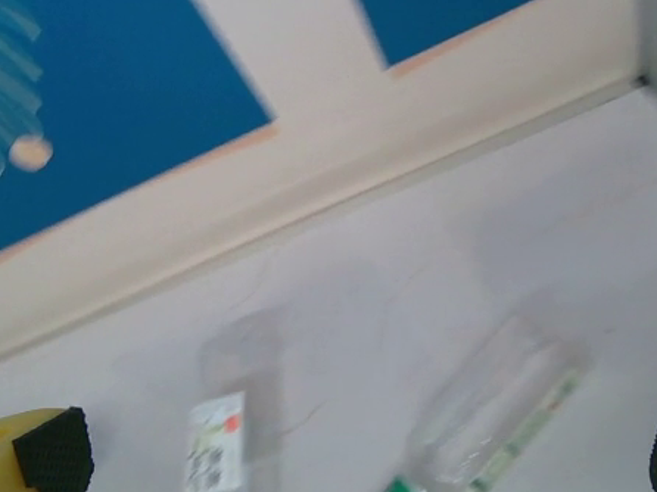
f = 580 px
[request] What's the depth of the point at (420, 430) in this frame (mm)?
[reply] 473mm
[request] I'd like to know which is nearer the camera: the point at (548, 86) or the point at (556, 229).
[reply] the point at (556, 229)
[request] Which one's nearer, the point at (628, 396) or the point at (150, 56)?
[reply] the point at (628, 396)
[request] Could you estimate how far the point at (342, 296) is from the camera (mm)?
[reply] 590mm
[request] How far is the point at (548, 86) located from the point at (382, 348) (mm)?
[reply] 338mm
